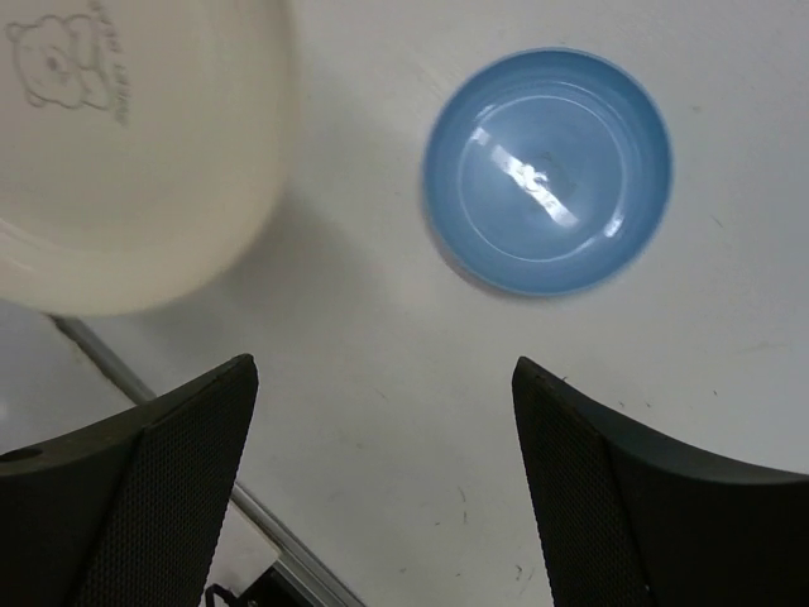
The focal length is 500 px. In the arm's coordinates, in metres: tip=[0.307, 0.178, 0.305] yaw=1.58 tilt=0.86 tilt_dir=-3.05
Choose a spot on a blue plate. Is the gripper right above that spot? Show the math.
Blue plate: at (549, 157)
Spot straight below the gripper: (430, 319)
Error right in the image ≈ 0.100 m
Error up in the image ≈ 0.139 m
Image right, in the arm's axes = (cos(yaw), sin(yaw)) = (cos(1.58), sin(1.58)) = (-0.009, 1.000)
Image up, in the arm's axes = (-sin(yaw), cos(yaw)) = (-1.000, -0.009)
Move = error right × image right + error up × image up = 0.100 × (-0.009, 1.000) + 0.139 × (-1.000, -0.009) = (-0.140, 0.099) m
New position = tip + move = (0.307, 0.178) + (-0.140, 0.099) = (0.167, 0.277) m
Distance to move = √((-0.140)² + 0.099²) = 0.171 m
Lined up (within 0.02 m)? 0.171 ≥ 0.02, so no
